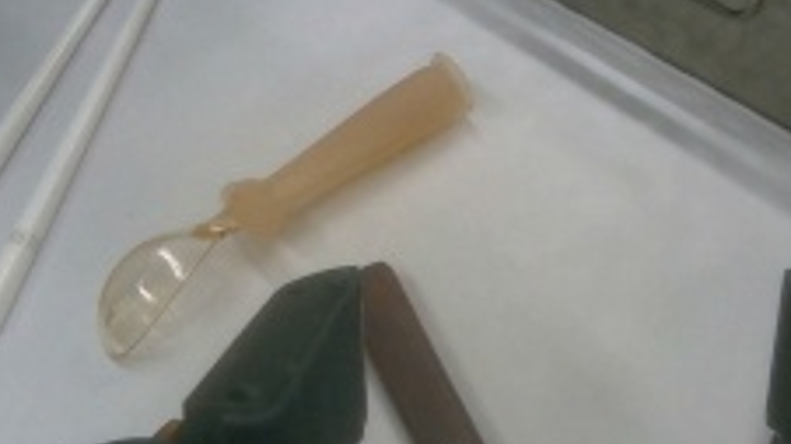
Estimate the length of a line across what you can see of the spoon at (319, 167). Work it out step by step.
Actual size ≈ 12.6 cm
Edges: (99, 322), (457, 71)
Apparent size = √((457 − 99)² + (322 − 71)²) = 437 px
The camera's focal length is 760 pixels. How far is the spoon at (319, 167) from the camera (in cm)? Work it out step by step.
Distance from the camera = focal length × actual size / apparent size = 760 × 12.6 / 437 = 21.9 cm
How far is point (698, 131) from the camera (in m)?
0.231
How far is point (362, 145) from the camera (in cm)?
22.4
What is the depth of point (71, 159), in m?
0.248
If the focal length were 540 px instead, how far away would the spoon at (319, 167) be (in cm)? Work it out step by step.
Distance from the camera = focal length × actual size / apparent size = 540 × 12.6 / 437 = 15.6 cm
